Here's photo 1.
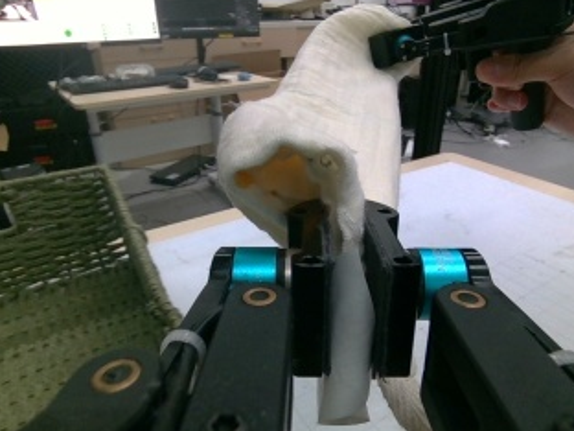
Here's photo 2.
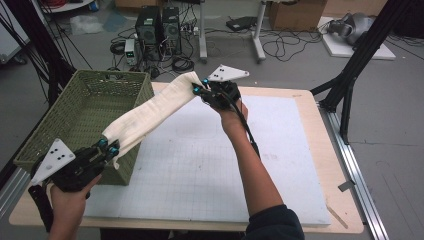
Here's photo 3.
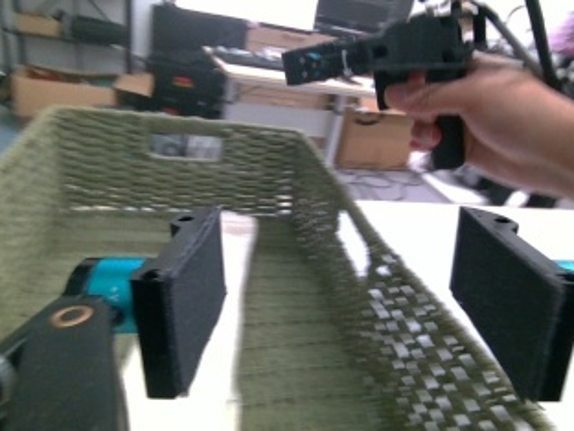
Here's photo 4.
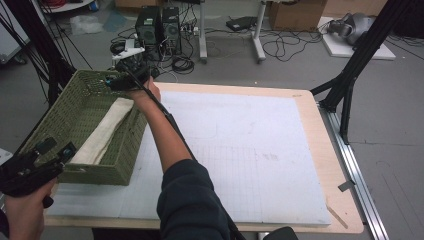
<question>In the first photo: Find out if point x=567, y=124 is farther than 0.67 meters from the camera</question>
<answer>no</answer>
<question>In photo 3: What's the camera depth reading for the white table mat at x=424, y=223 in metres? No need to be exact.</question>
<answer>0.59 meters</answer>
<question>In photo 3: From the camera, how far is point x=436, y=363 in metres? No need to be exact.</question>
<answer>0.22 meters</answer>
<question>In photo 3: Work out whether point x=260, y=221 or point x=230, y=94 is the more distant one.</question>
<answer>point x=230, y=94</answer>
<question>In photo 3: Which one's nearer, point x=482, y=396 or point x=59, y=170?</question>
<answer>point x=482, y=396</answer>
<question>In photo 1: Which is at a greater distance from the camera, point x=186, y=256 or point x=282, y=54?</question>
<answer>point x=282, y=54</answer>
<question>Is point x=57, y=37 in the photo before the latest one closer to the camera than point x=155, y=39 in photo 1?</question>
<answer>no</answer>
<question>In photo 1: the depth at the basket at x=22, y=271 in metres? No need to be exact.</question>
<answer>0.40 meters</answer>
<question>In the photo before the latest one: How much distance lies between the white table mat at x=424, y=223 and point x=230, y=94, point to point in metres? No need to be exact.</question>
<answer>1.49 meters</answer>
